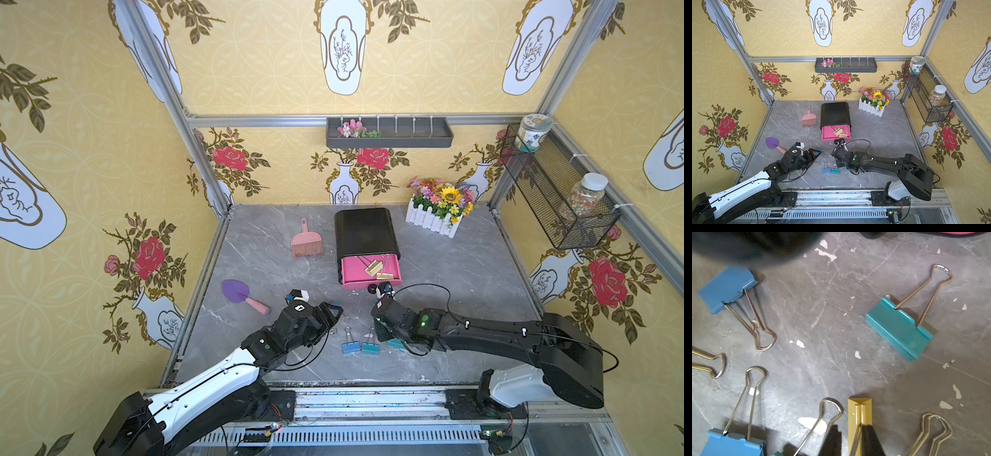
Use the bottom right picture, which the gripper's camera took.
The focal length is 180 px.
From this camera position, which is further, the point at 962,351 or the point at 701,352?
the point at 701,352

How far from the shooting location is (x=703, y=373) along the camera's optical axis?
0.181 metres

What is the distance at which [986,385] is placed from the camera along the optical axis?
140 millimetres

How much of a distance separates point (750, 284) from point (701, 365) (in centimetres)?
9.1

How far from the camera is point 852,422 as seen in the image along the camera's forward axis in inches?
5.87

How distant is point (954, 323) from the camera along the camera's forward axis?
0.482 ft

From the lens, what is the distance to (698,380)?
0.181 m

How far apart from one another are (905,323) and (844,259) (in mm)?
81

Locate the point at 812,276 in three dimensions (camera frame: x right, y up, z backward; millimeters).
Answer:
(-27, 61, -170)

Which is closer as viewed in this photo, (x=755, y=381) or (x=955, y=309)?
(x=955, y=309)

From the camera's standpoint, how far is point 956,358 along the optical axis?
145 millimetres

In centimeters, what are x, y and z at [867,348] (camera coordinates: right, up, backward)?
(2.4, -0.3, -15.7)

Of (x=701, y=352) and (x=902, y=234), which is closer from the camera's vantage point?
(x=902, y=234)

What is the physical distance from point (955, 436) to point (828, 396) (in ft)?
0.349

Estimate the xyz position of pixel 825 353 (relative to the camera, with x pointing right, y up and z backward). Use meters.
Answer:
(-0.014, -0.008, -0.163)

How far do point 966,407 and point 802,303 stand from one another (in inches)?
6.41

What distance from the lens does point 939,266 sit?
15.0 cm

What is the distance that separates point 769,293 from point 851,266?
85 millimetres

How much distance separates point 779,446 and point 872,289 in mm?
155

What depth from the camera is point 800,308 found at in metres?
0.170

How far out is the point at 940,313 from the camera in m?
0.149
